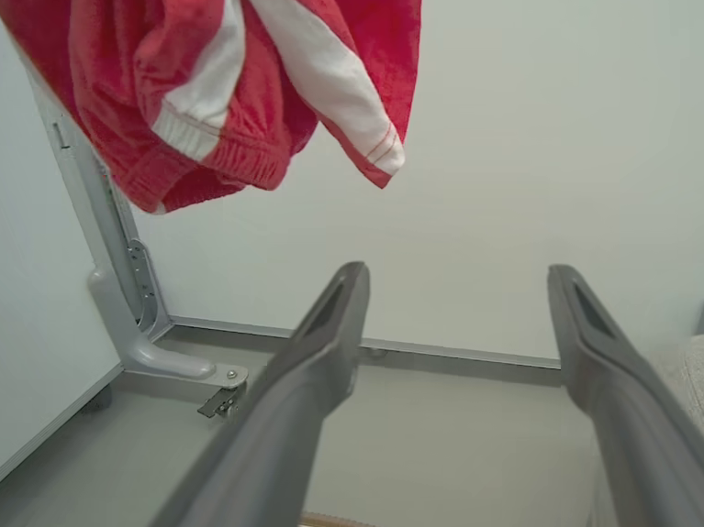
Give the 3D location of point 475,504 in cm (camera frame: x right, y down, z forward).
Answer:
(16.8, 33.0, 60.6)

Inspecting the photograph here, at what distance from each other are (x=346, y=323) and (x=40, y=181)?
71.3 centimetres

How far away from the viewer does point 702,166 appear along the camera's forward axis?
0.51 m

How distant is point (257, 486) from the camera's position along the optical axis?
6.6 cm

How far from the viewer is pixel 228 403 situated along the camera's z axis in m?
0.78

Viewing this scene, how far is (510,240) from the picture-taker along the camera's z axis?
64.9cm

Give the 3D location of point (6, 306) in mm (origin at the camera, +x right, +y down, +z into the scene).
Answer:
(-430, 53, 651)

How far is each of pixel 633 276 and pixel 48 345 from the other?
84.2cm

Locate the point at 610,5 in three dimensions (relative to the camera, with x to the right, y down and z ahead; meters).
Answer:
(0.303, -0.308, 0.468)

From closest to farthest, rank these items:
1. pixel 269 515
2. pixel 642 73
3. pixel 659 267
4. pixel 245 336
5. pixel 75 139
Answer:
pixel 269 515 → pixel 642 73 → pixel 659 267 → pixel 75 139 → pixel 245 336

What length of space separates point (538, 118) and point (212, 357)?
29.12 inches

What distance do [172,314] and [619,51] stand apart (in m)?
0.88

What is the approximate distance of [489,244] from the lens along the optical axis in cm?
66.3

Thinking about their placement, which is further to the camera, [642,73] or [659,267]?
[659,267]

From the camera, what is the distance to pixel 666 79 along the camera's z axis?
482 millimetres

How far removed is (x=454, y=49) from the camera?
0.55 metres

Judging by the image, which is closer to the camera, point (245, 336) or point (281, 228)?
point (281, 228)

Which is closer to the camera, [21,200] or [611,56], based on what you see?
[611,56]

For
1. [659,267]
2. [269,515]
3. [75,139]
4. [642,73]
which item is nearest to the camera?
[269,515]

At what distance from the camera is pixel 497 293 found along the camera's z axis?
2.286 ft

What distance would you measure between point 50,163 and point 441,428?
679 mm

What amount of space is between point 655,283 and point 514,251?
0.22 m

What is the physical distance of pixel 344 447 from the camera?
72.2 cm
